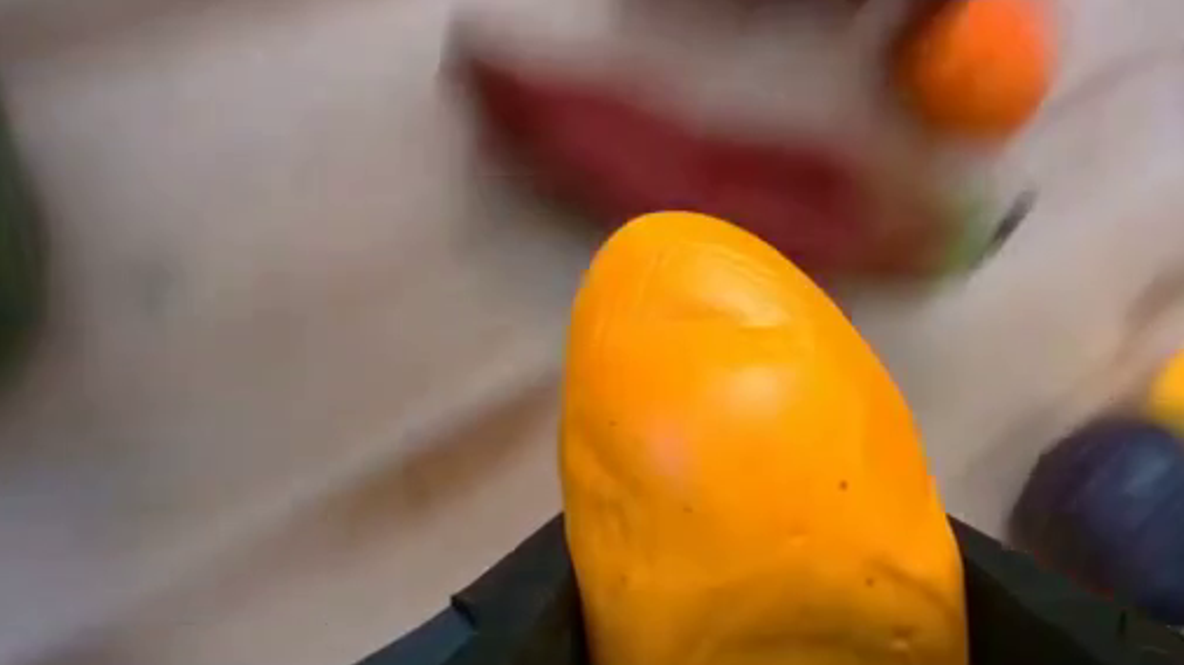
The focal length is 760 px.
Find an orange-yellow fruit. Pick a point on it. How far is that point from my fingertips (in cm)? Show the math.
Where the fingertips would meet: pixel (777, 549), depth ≈ 11.0 cm
Orange-yellow fruit: pixel (759, 551), depth ≈ 7.6 cm
Forward = object depth − fingertip depth = 7.6 − 11.0 = -3.4 cm
Right of the fingertips ≈ -0.5 cm
Down from the fingertips ≈ -0.6 cm
Distance = √(forward² + right² + down²) = √((-3.4)² + (-0.5)² + (-0.6)²) = 3.5 cm
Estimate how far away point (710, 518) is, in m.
0.077
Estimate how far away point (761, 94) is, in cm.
19.5
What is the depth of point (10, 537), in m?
0.136
